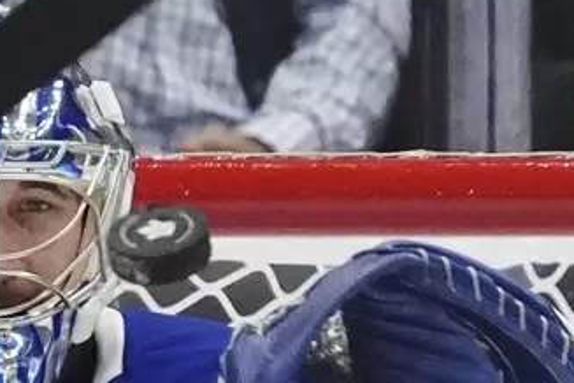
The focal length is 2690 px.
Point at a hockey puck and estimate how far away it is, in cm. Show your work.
Location: (160, 245)
Edge pixels: (111, 255), (208, 234)
Apparent span = √((208 − 111)² + (255 − 234)²) = 99 px
Real span ≈ 7.1 cm
Distance = focal length × real span ÷ apparent span = 2690 × 7.1 ÷ 99 = 192.9 cm
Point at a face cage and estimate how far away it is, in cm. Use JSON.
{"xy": [60, 289], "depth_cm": 210.1}
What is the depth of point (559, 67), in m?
3.145
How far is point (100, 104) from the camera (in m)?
2.187
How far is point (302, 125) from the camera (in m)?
2.953
